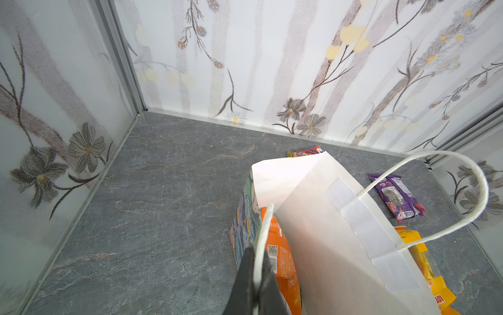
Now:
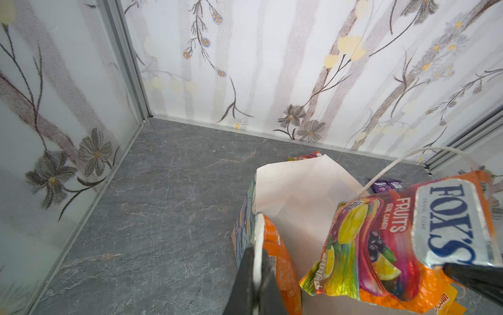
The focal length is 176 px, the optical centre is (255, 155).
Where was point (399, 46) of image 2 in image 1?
[404, 37]
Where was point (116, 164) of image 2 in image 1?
[109, 160]
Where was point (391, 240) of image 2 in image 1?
moved
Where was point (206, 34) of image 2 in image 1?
[201, 22]
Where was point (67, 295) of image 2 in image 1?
[60, 295]
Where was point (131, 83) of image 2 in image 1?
[123, 75]
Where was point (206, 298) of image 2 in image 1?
[204, 296]
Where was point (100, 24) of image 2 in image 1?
[87, 10]
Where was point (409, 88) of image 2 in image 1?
[412, 81]
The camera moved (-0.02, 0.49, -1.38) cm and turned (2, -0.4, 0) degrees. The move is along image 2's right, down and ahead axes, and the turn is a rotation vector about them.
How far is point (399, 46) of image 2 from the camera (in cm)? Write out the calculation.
Match in image 1: (404, 37)
Lens distortion: small, but non-square pixels can throw off triangulation
Depth ~ 44.7 cm
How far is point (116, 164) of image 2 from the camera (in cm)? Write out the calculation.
Match in image 1: (109, 160)
Lens distortion: small
Without the rotation = (109, 160) rotated by (-2, 0.4, 0) degrees = (111, 166)
Disparity in x = 111 - 116 = -5 px, too small to triangulate
Depth ~ 45.7 cm
